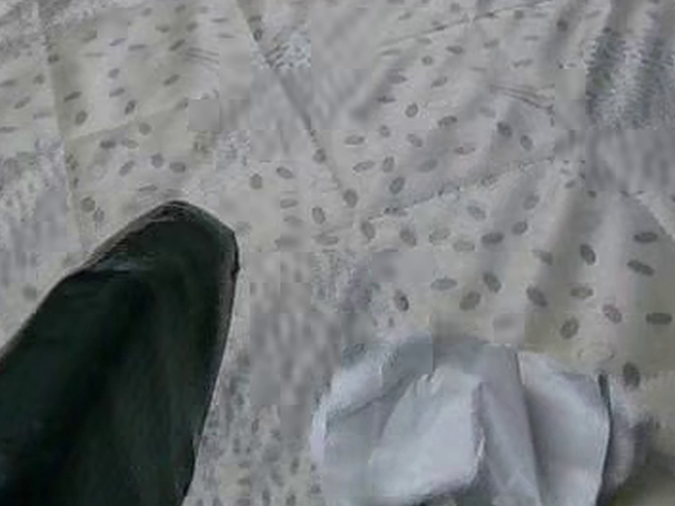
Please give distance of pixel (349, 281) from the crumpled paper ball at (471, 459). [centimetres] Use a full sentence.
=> Measured point to point, pixel (349, 281) and the crumpled paper ball at (471, 459) are 9.5 cm apart.
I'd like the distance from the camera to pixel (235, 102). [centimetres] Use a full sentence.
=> The estimated depth of pixel (235, 102) from the camera is 33.8 cm.
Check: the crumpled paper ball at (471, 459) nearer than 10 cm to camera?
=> No
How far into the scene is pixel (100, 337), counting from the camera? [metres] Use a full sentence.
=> The estimated depth of pixel (100, 337) from the camera is 0.069 m.
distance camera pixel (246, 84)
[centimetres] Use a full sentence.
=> In this image, the depth of pixel (246, 84) is roughly 34.5 cm.
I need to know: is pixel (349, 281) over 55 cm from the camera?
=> No
